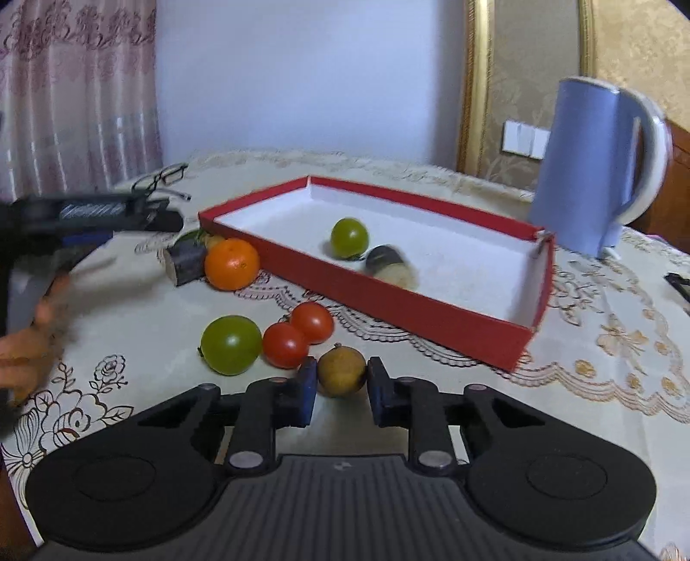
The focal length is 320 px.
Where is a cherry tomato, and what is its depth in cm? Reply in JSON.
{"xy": [286, 347], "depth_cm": 17.3}
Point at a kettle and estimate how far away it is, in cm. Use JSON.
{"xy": [585, 197], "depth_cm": 30.6}
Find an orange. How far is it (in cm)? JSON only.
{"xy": [231, 266], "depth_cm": 23.8}
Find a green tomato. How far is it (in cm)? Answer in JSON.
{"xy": [231, 341], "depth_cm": 16.4}
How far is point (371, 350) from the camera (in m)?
0.199
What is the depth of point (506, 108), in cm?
71.9
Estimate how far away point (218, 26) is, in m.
0.863
